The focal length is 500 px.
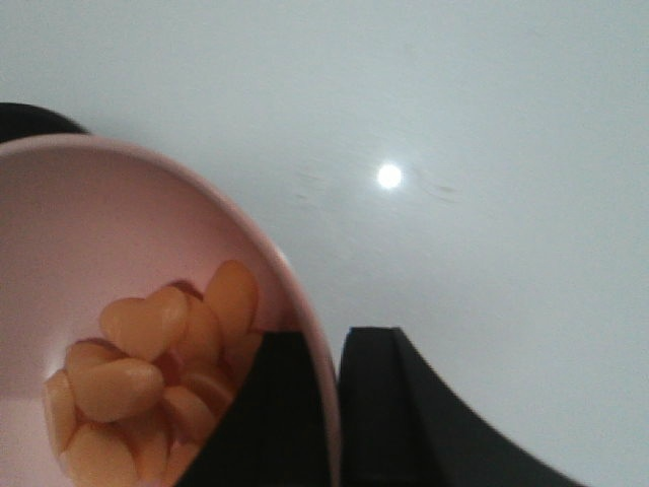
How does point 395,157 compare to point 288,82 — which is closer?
point 395,157

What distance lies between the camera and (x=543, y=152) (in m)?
0.314

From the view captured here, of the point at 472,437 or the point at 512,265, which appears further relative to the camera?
the point at 512,265

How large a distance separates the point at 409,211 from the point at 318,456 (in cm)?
24.6

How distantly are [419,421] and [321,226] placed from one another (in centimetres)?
23.7

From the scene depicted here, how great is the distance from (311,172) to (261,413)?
255mm

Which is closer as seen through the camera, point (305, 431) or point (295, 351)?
point (305, 431)

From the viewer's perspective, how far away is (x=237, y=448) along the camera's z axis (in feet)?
0.244

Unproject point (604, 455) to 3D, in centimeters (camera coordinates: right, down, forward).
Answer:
(13.9, 11.0, 24.7)

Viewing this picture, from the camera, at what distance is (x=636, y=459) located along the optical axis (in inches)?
9.62

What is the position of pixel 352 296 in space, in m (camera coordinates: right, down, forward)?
(0.018, 0.038, 0.292)

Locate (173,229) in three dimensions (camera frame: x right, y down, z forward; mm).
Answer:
(-42, 0, 140)

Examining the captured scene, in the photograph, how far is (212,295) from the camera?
0.491 feet

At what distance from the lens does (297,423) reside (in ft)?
0.263

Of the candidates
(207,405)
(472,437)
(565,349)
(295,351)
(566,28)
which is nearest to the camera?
(472,437)

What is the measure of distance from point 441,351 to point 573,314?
7.4cm

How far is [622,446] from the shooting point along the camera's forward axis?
247 millimetres

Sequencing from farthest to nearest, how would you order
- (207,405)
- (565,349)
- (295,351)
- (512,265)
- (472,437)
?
(512,265)
(565,349)
(207,405)
(295,351)
(472,437)

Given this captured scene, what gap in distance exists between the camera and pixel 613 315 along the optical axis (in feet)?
0.892

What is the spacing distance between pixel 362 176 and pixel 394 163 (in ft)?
0.074

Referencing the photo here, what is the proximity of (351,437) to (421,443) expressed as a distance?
0.040ft

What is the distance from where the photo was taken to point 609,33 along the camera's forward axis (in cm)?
34.3

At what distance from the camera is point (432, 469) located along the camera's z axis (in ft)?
0.224
